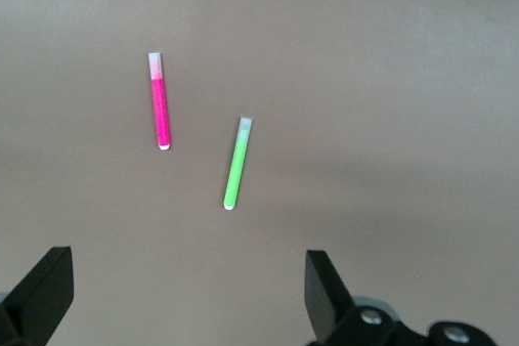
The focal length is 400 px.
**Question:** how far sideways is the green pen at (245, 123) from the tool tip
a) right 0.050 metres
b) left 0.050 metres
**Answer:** a

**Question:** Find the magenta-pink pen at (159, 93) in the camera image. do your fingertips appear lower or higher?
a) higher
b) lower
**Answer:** b

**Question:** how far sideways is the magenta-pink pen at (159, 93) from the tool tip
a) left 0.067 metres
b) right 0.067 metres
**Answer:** a

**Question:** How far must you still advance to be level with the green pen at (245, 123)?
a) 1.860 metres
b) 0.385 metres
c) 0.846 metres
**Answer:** b

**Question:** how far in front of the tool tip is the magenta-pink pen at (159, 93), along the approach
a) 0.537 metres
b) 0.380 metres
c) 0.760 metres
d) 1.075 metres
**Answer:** b

